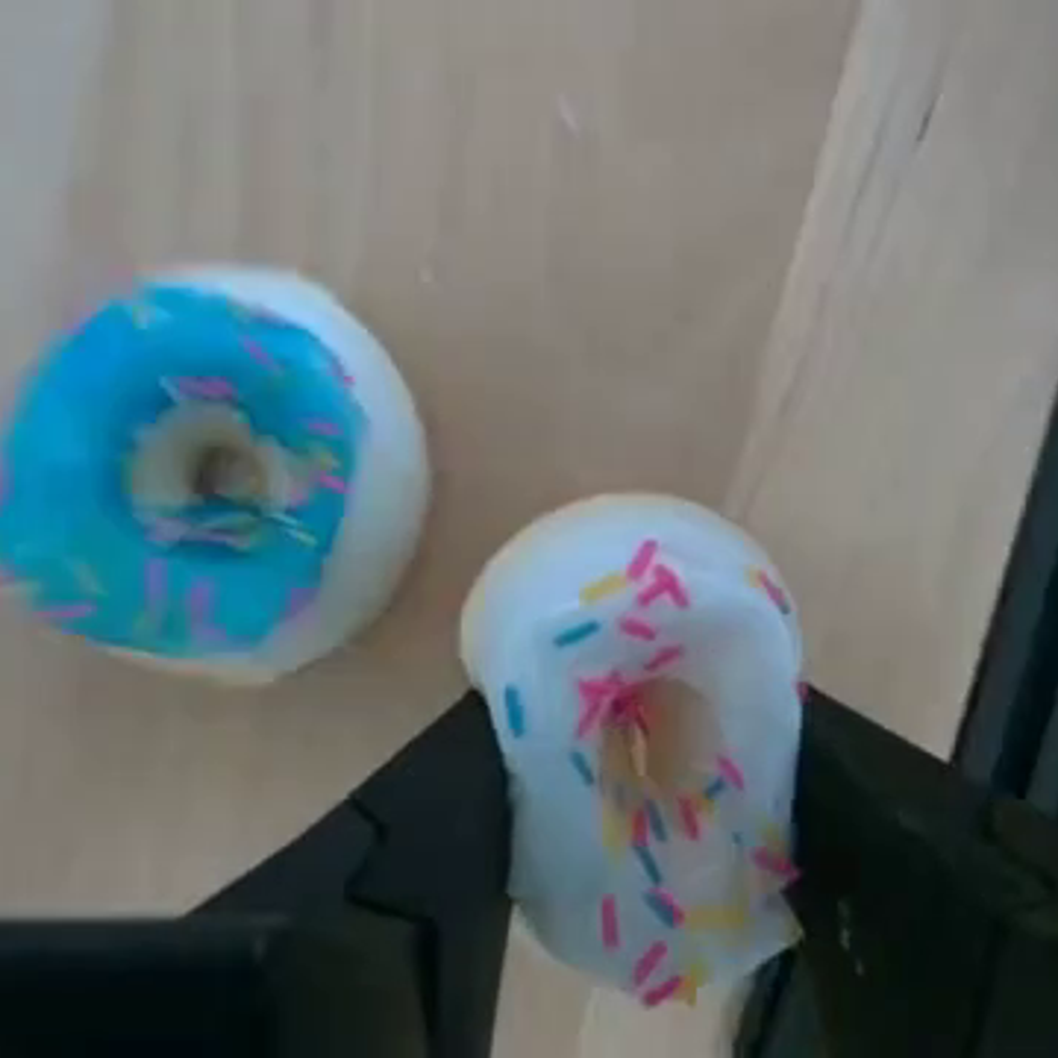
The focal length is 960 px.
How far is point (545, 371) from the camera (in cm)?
12.8
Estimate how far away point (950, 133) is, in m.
0.134
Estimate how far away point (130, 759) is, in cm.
12.3
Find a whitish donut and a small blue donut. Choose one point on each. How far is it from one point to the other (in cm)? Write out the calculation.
Whitish donut: pixel (642, 739), depth: about 9.5 cm
Small blue donut: pixel (204, 474), depth: about 10.6 cm
Offset across the image: about 5.5 cm
Depth offset = 10.6 - 9.5 = 1.1 cm
Distance = sqrt(offset across the image^2 + depth offset^2) = sqrt(5.5^2 + 1.1^2) = 5.6 cm
